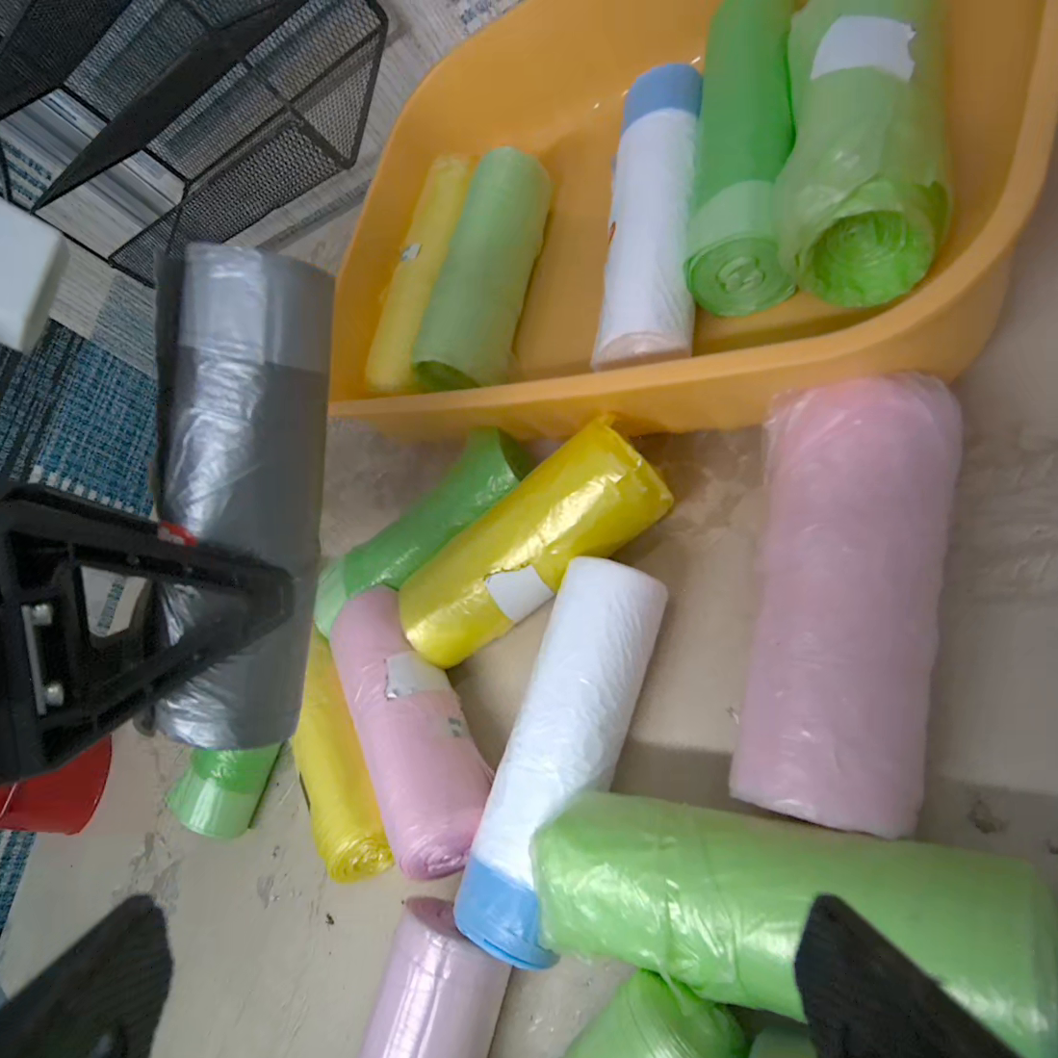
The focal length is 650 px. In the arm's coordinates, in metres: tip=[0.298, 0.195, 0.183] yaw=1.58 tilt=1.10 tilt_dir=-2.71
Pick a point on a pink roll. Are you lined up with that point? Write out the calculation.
Pink roll: pixel (829, 760)
Spot straight below the gripper: (759, 946)
Error right in the image ≈ 0.026 m
Error up in the image ≈ 0.045 m
Image right, in the arm's axes = (cos(yaw), sin(yaw)) = (cos(1.58), sin(1.58)) = (-0.009, 1.000)
Image up, in the arm's axes = (-sin(yaw), cos(yaw)) = (-1.000, -0.009)
Move = error right × image right + error up × image up = 0.026 × (-0.009, 1.000) + 0.045 × (-1.000, -0.009) = (-0.045, 0.026) m
New position = tip + move = (0.298, 0.195) + (-0.045, 0.026) = (0.253, 0.221) m
Distance to move = √((-0.045)² + 0.026²) = 0.052 m
Lined up (within 0.02 m)? 0.052 ≥ 0.02, so no
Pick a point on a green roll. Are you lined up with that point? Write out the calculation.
Green roll: pixel (675, 888)
Spot straight below the gripper: (759, 946)
Error right in the image ≈ -0.022 m
Error up in the image ≈ 0.014 m
Image right, in the arm's axes = (cos(yaw), sin(yaw)) = (cos(1.58), sin(1.58)) = (-0.009, 1.000)
Image up, in the arm's axes = (-sin(yaw), cos(yaw)) = (-1.000, -0.009)
Move = error right × image right + error up × image up = -0.022 × (-0.009, 1.000) + 0.014 × (-1.000, -0.009) = (-0.014, -0.022) m
New position = tip + move = (0.298, 0.195) + (-0.014, -0.022) = (0.284, 0.173) m
Distance to move = √((-0.014)² + (-0.022)²) = 0.026 m
Lined up (within 0.02 m)? 0.026 ≥ 0.02, so no
